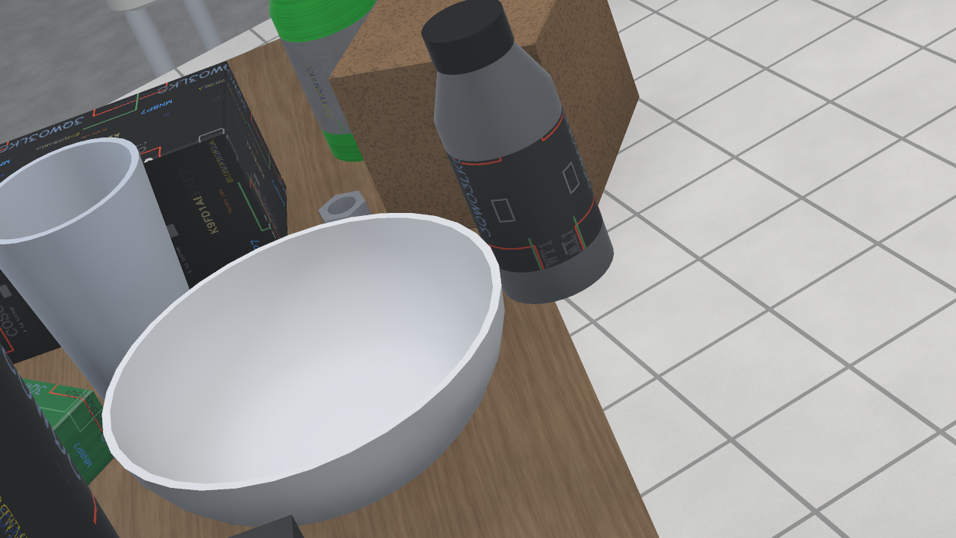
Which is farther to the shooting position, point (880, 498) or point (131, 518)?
point (131, 518)

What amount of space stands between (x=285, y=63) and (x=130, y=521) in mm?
342

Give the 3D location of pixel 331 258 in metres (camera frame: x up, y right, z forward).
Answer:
(0.004, -0.055, 0.657)

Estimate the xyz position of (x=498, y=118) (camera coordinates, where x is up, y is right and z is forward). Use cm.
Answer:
(5.2, 0.7, 61.1)

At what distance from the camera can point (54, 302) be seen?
65.6cm

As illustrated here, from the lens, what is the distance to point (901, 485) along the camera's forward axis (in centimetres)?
51.6

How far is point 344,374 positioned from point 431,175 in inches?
3.82

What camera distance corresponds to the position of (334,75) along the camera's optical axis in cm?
68.5

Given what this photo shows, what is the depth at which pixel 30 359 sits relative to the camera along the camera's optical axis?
0.749m

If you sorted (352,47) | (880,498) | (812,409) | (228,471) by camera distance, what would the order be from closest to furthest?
(880,498) < (812,409) < (228,471) < (352,47)

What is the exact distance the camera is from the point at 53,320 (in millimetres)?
665

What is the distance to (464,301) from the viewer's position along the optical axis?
24.64 inches

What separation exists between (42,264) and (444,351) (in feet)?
0.493

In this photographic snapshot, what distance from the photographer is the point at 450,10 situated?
24.49 inches

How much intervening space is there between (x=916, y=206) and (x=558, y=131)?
130mm

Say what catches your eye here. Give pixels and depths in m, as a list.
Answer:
- bottle (514,156): 0.618 m

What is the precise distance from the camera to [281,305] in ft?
2.164

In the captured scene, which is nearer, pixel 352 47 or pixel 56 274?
pixel 56 274
